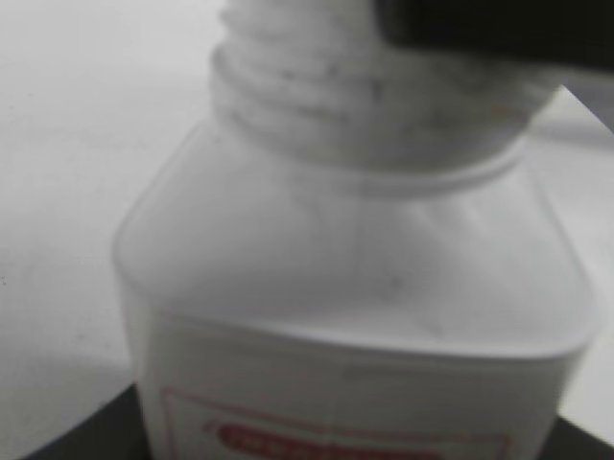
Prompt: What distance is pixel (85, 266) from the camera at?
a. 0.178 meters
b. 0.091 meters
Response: a. 0.178 meters

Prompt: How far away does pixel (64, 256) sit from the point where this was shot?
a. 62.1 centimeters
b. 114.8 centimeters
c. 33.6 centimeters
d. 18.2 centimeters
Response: d. 18.2 centimeters

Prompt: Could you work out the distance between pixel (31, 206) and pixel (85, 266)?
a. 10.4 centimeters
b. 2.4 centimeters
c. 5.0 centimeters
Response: c. 5.0 centimeters

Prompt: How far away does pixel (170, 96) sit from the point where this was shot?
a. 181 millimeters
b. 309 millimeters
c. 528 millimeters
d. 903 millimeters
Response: b. 309 millimeters

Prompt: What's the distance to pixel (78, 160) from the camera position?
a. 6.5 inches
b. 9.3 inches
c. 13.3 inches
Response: b. 9.3 inches

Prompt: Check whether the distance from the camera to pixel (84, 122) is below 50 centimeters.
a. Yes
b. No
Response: a. Yes

